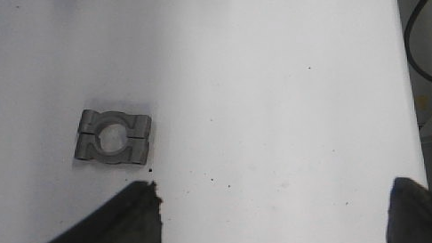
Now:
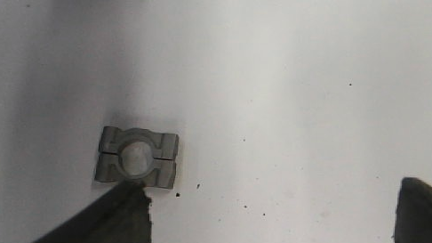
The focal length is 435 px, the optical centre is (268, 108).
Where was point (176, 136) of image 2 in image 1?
[148, 117]
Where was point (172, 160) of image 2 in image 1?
[144, 139]
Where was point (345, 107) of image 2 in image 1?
[304, 88]
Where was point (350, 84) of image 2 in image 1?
[310, 67]
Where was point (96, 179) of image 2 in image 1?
[75, 157]
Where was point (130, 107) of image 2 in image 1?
[107, 93]
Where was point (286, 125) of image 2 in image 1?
[250, 105]
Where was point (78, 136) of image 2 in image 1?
[61, 120]
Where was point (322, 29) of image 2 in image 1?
[283, 19]
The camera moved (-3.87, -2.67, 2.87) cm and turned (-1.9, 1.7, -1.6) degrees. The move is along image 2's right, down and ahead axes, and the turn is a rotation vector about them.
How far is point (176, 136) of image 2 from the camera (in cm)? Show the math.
Match in image 1: (148, 117)
Lens distortion: small
Without the rotation = (148, 117) rotated by (1.9, -1.7, 1.6) degrees = (134, 99)
Parallax in x = 134 - 176 = -42 px
Pixels from centre = 134 - 268 = -134 px
Depth = (focal length * move right - pixels from centre * move ahead) / parallax = (435 * (-3.87) - (-134) * 2.87) / (-42) = (-1683.45 - (-384.58)) / (-42) = -1298.87 / (-42) = 30.9 cm
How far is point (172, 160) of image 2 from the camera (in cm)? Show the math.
Match in image 1: (144, 139)
Lens distortion: small
Without the rotation = (144, 139) rotated by (1.9, -1.7, 1.6) degrees = (130, 121)
Parallax in x = 130 - 172 = -42 px
Pixels from centre = 130 - 268 = -138 px
Depth = (focal length * move right - pixels from centre * move ahead) / parallax = (435 * (-3.87) - (-138) * 2.87) / (-42) = (-1683.45 - (-396.06)) / (-42) = -1287.39 / (-42) = 30.7 cm
